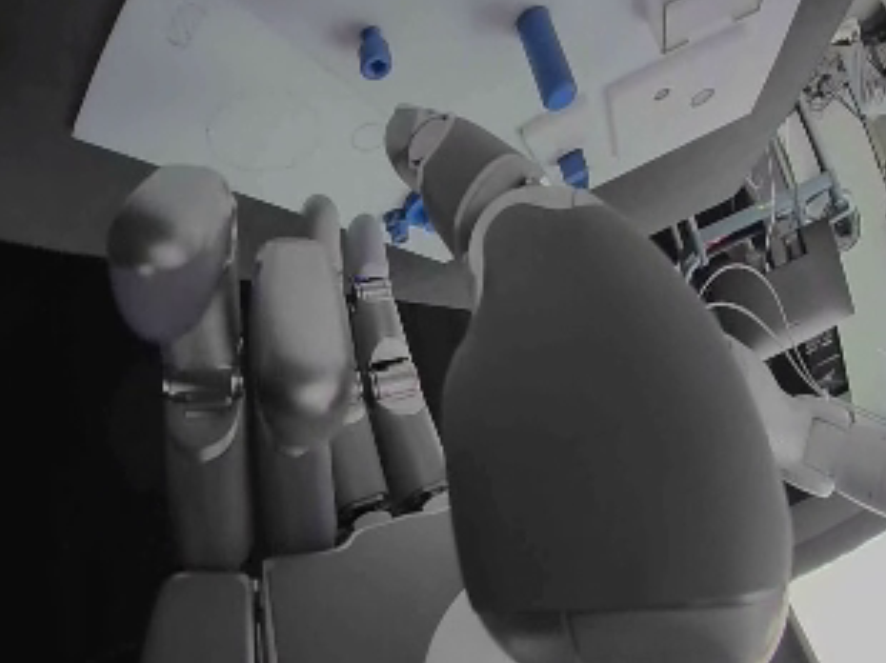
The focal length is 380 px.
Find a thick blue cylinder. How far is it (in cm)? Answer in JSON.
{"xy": [553, 72], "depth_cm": 14.4}
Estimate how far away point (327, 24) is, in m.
0.129
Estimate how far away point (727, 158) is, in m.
0.442
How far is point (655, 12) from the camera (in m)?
0.167
